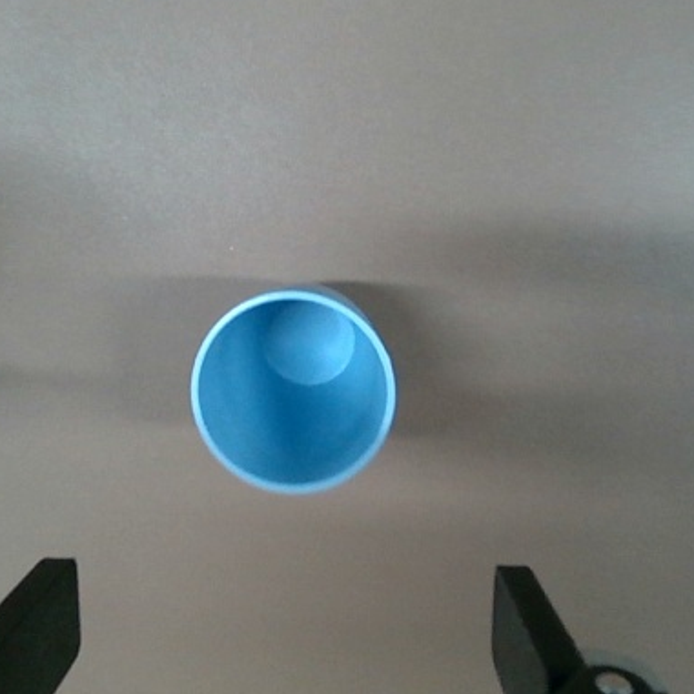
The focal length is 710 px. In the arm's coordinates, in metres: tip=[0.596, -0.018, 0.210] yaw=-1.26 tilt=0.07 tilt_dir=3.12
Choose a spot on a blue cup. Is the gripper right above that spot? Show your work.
Blue cup: pixel (292, 370)
Where the gripper would land: (320, 401)
Offset right in the image: about -0.015 m
Offset up in the image: about 0.012 m
Image right, in the arm's axes = (cos(yaw), sin(yaw)) = (cos(-1.26), sin(-1.26)) = (0.306, -0.952)
Image up, in the arm's axes = (-sin(yaw), cos(yaw)) = (0.952, 0.306)
Move = offset right * image right + offset up * image up = -0.015 * (0.306, -0.952) + 0.012 * (0.952, 0.306) = (0.007, 0.018) m
Goal = tip + move = (0.596, -0.018) + (0.007, 0.018) = (0.603, 0.000) m
Length of the move = sqrt(0.007^2 + 0.018^2) = 0.019 m
Lined up (within 0.02 m)? 0.019 < 0.02, so yes
